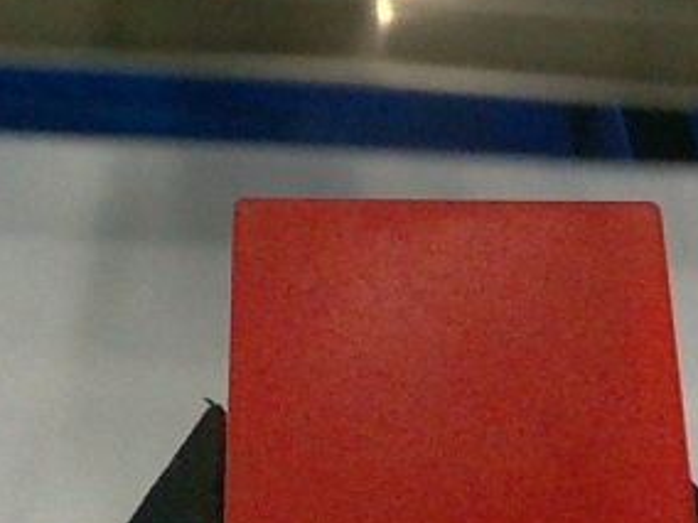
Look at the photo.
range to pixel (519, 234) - 0.08m
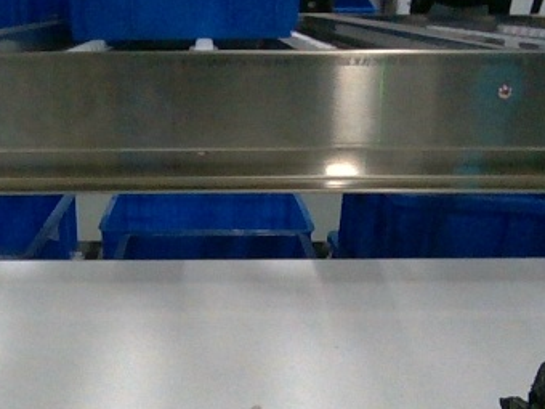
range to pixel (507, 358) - 0.45m
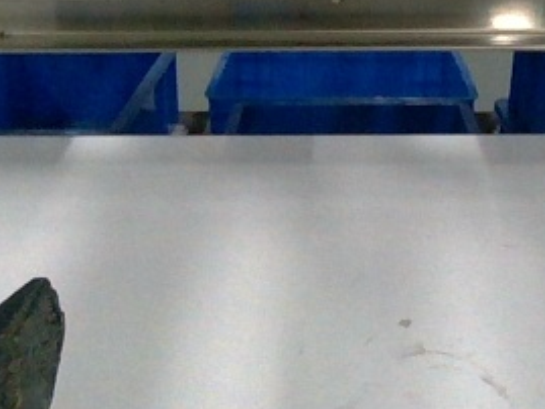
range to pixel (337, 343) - 0.39m
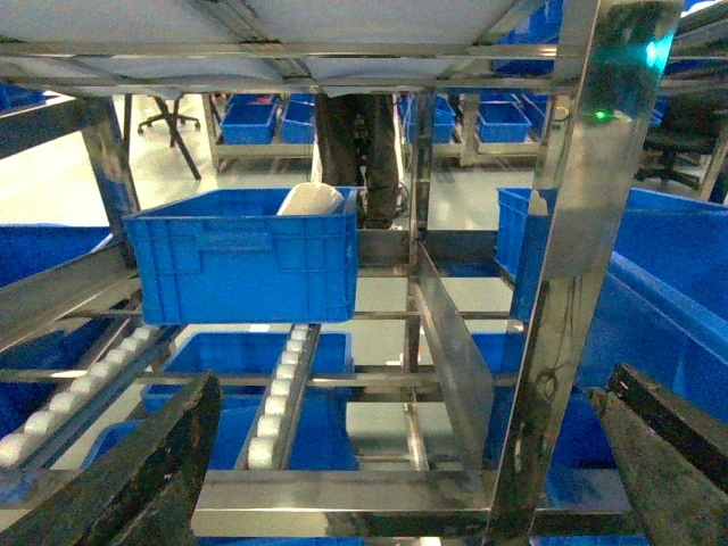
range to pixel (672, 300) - 0.34m
